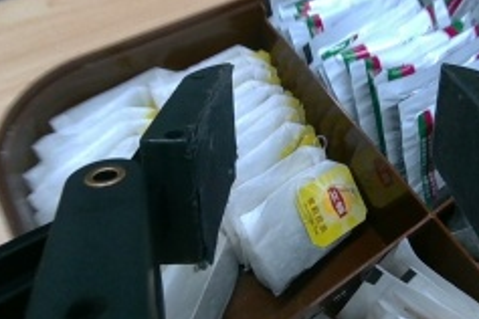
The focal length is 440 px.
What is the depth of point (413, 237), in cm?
16.8
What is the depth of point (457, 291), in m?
0.149
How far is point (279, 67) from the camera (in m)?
0.222
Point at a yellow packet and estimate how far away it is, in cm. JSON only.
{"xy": [330, 206], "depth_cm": 19.2}
